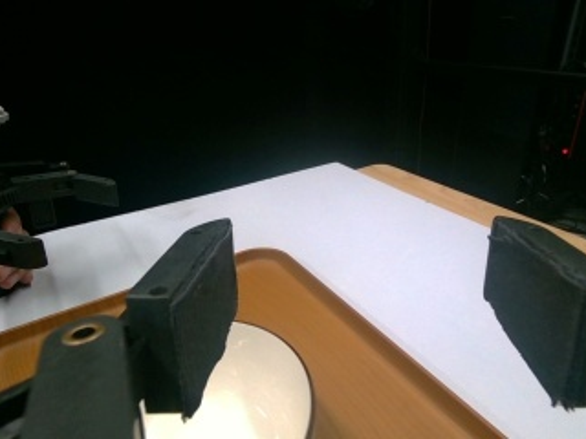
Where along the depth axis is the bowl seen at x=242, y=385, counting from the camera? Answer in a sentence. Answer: The camera is 202 mm from the bowl seen at x=242, y=385.
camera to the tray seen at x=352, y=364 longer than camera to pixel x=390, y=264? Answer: no
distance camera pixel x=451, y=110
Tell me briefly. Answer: 1444 mm or so.
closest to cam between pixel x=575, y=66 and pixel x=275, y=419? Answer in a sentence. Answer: I'd say pixel x=275, y=419.
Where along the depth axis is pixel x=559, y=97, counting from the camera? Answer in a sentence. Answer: I'd estimate 1689 mm.
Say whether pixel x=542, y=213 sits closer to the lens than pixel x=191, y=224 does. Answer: no
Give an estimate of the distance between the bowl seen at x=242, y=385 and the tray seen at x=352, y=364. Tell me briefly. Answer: Somewhere around 98 mm.
